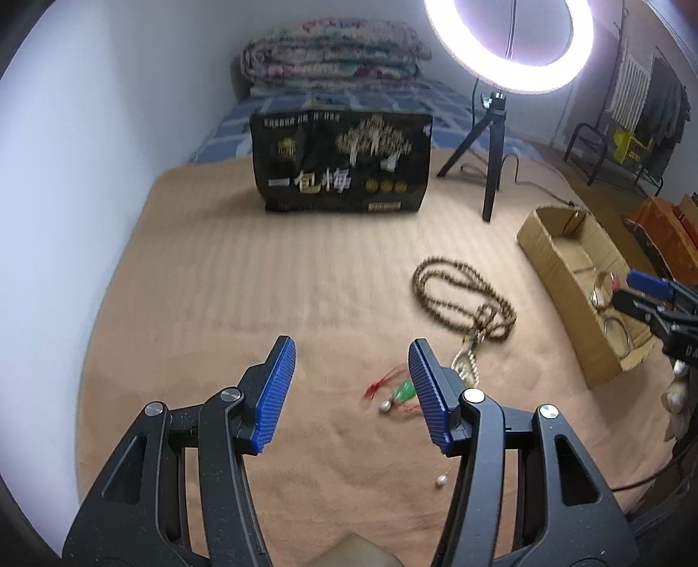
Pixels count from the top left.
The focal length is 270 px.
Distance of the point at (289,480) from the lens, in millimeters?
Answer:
About 177 mm.
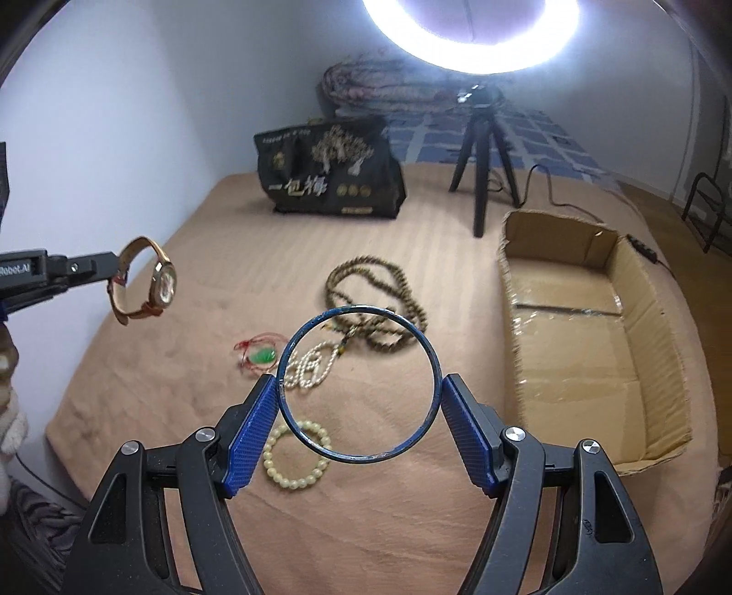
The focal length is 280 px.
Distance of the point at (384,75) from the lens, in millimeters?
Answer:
About 809 mm.
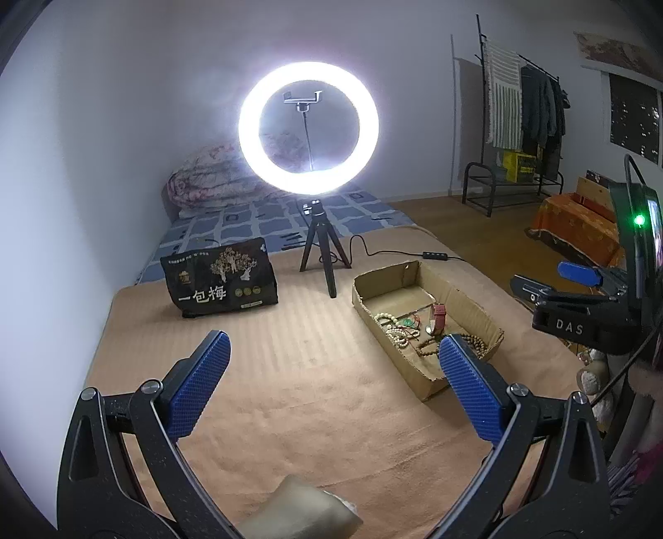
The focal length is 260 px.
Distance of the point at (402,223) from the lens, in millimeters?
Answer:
About 877 mm.
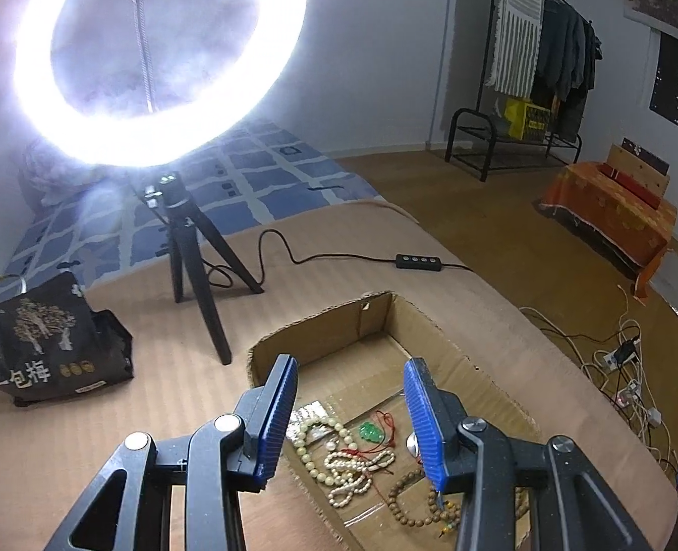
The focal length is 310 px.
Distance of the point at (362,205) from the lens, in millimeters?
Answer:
About 601 mm.
